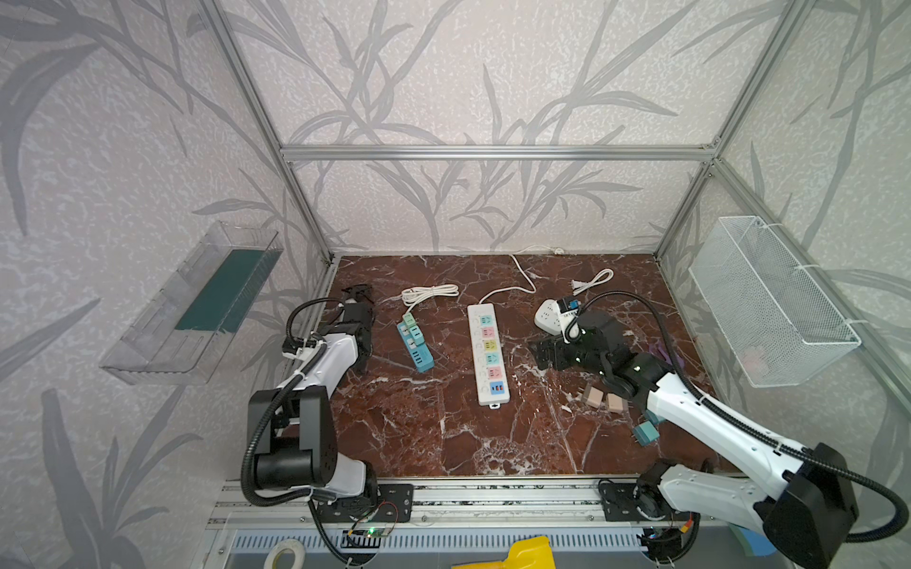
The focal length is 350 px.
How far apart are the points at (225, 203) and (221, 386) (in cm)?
41.4
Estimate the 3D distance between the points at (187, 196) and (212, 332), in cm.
29.9
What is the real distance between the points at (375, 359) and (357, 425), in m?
0.183
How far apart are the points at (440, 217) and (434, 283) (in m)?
0.223
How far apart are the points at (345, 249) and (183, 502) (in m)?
0.821
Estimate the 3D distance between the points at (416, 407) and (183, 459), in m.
0.469
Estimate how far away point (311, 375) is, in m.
0.506
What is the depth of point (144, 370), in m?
0.604
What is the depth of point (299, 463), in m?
0.441
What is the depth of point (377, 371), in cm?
96.6
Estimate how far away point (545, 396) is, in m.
0.917
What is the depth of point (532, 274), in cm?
119.1
